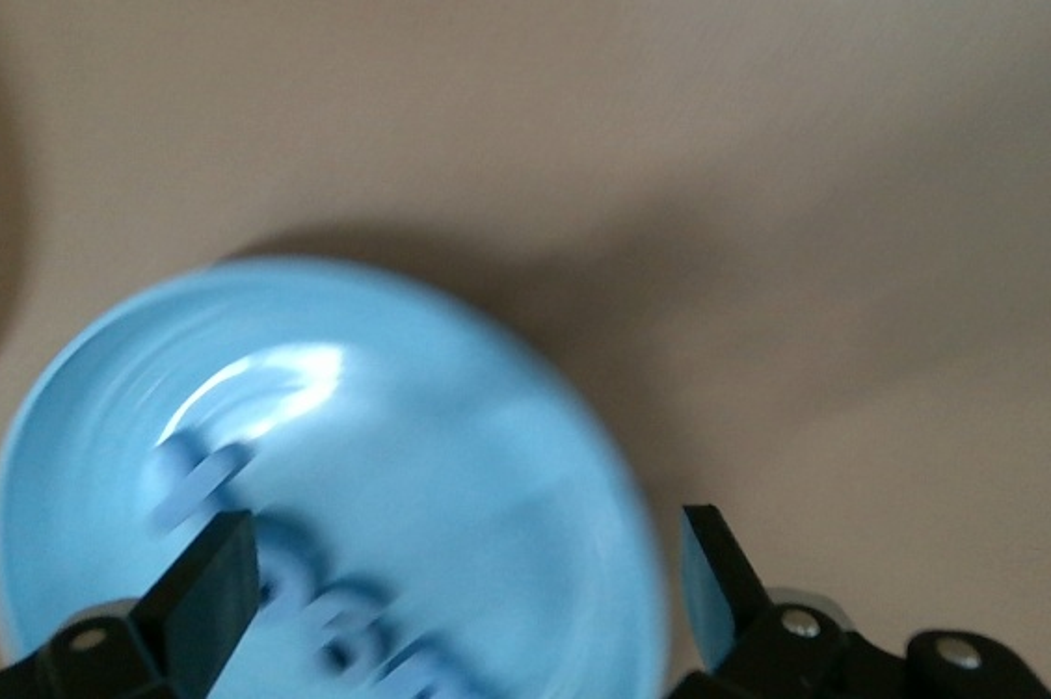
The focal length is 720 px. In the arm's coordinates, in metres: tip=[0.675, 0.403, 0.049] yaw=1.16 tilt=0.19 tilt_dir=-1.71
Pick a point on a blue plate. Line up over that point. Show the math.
Blue plate: at (434, 489)
Where the gripper would land: (510, 435)
Error right in the image ≈ -0.023 m
Error up in the image ≈ -0.019 m
Image right, in the arm's axes = (cos(yaw), sin(yaw)) = (cos(1.16), sin(1.16)) = (0.399, 0.917)
Image up, in the arm's axes = (-sin(yaw), cos(yaw)) = (-0.917, 0.399)
Move = error right × image right + error up × image up = -0.023 × (0.399, 0.917) + (-0.019) × (-0.917, 0.399) = (0.008, -0.029) m
Goal = tip + move = (0.675, 0.403) + (0.008, -0.029) = (0.683, 0.374) m
Distance to move = √(0.008² + (-0.029)²) = 0.030 m
Lined up to begin with (within 0.02 m)? 0.030 ≥ 0.02, so no
